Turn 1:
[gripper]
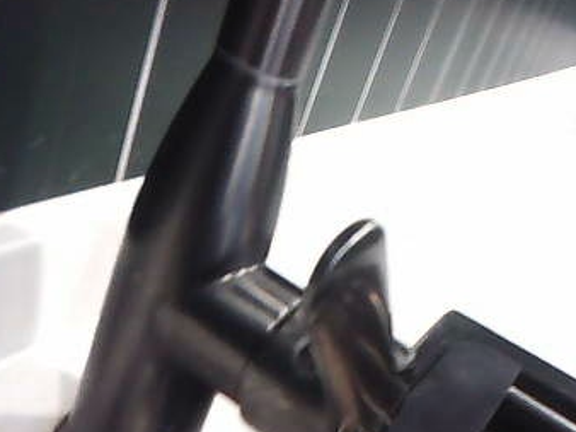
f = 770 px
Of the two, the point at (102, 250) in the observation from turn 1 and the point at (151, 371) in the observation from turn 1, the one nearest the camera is the point at (151, 371) in the observation from turn 1.
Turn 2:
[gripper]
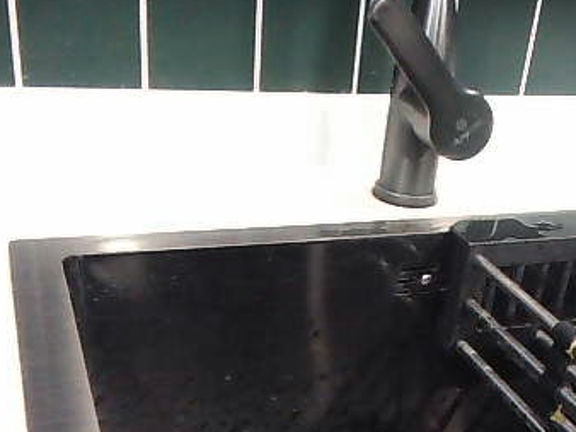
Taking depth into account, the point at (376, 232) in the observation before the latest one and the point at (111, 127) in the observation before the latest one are 7 inches apart.
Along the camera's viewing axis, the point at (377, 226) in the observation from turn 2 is 19 inches out.
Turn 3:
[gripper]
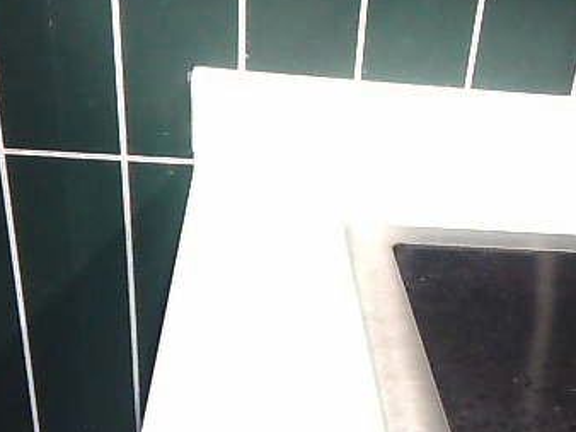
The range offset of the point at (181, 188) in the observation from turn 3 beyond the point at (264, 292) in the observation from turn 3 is 8 inches.
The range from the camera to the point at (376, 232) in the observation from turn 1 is 5 inches.
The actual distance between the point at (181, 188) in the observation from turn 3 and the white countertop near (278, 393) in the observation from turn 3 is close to 11 inches.
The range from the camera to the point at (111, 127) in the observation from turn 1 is 12 inches.
